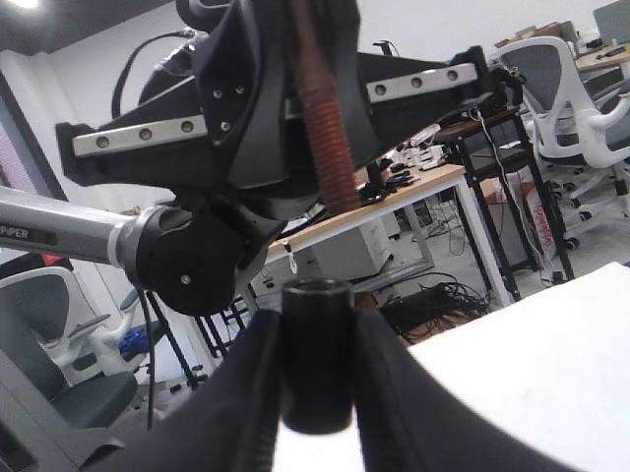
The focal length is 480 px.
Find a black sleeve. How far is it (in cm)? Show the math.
Position in the image: (315, 365)
Opposite edges: (318, 278), (318, 434)
Size in the image = 434 - 278 = 156 px
Physical size: about 3.4 cm
Depth = focal length * physical size / size in the image = 480 * 3.4 / 156 = 10.5 cm
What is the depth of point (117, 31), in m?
3.860
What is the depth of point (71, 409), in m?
1.892
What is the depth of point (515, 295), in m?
2.006
